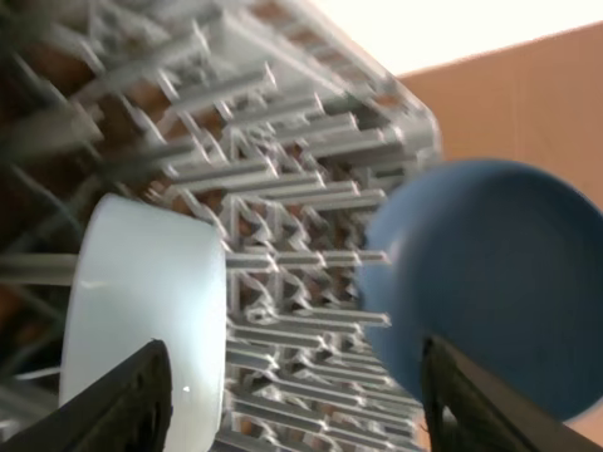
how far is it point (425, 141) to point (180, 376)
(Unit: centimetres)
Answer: 42.8
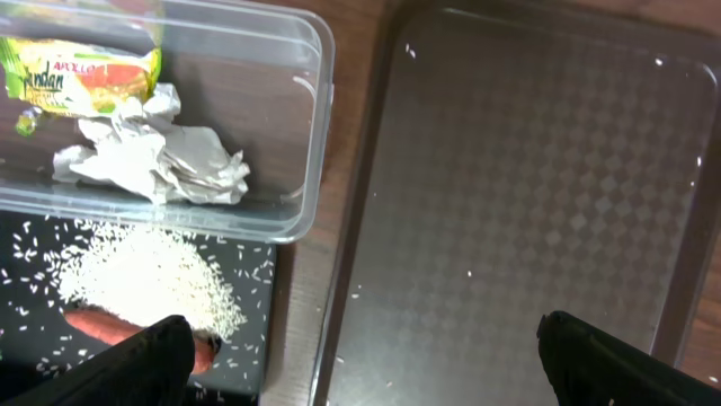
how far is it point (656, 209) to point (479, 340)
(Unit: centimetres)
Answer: 18.8
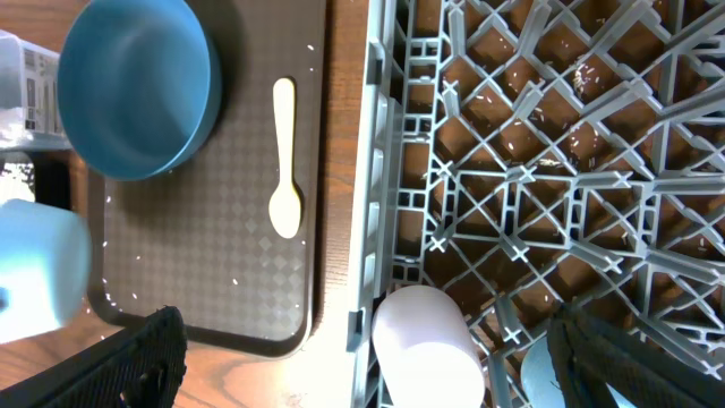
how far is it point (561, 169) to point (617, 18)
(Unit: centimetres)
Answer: 11.4
